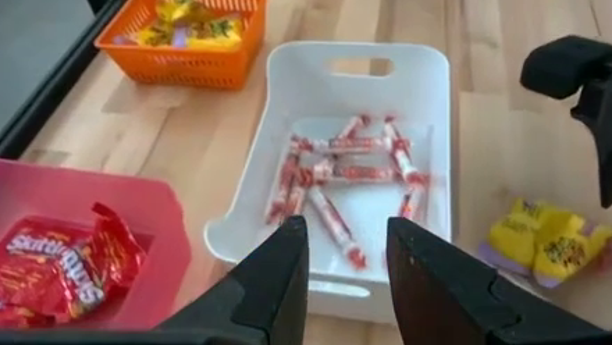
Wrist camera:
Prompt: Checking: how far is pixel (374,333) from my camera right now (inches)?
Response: 11.6 in

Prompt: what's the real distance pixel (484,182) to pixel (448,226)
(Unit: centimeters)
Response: 12.7 cm

